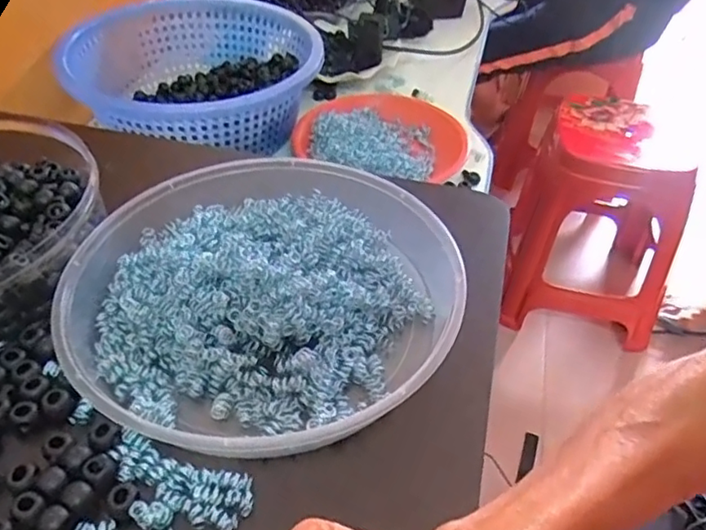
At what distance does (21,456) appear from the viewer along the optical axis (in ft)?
1.081

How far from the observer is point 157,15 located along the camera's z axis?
767 mm

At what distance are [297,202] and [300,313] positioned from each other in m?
0.126

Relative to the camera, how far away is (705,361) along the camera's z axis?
1.047 feet

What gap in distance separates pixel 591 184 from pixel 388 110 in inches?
21.86

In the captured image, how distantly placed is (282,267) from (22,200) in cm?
19.4

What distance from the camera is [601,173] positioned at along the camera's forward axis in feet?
3.592

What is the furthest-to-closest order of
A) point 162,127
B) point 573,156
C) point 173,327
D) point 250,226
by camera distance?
point 573,156
point 162,127
point 250,226
point 173,327

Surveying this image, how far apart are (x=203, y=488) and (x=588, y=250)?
1.618 meters

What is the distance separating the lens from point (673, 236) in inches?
45.96

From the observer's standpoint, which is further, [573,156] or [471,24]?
[573,156]

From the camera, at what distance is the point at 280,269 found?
14.69 inches

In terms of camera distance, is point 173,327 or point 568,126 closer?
point 173,327

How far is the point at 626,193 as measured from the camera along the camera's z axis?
44.03 inches

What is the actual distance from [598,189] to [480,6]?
40.7 centimetres

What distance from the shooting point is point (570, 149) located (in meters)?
1.144

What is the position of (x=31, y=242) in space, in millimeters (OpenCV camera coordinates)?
(-205, -15, 391)

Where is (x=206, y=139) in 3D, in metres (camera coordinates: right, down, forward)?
(-0.148, -0.127, 0.614)

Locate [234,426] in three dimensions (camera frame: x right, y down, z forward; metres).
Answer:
(-0.063, 0.087, 0.330)

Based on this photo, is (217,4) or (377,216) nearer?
(377,216)

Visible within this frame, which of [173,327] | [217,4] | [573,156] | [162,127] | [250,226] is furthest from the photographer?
[573,156]

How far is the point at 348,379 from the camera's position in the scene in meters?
0.345

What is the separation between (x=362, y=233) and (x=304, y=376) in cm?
12.4
